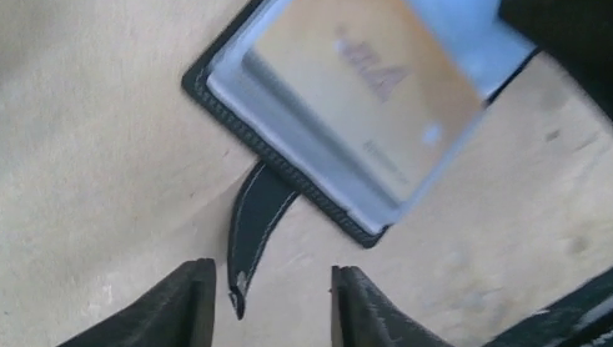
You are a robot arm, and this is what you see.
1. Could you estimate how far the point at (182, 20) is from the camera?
about 18.4 centimetres
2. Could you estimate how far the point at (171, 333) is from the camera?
about 9.4 centimetres
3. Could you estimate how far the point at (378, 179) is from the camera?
about 20.6 centimetres
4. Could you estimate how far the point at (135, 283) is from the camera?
about 19.7 centimetres
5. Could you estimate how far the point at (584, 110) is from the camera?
about 25.6 centimetres
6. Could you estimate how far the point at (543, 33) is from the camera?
about 17.0 centimetres
